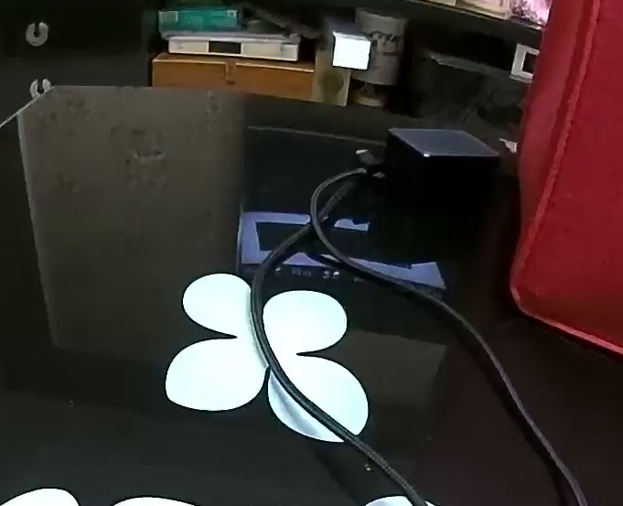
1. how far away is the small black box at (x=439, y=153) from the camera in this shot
Roughly 31.5 cm.
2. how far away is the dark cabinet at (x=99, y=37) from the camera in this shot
Roughly 115.0 cm.
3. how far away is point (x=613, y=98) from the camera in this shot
Roughly 19.9 cm.
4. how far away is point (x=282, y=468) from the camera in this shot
Roughly 17.0 cm.
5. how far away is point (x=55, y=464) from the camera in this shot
Roughly 15.5 cm.
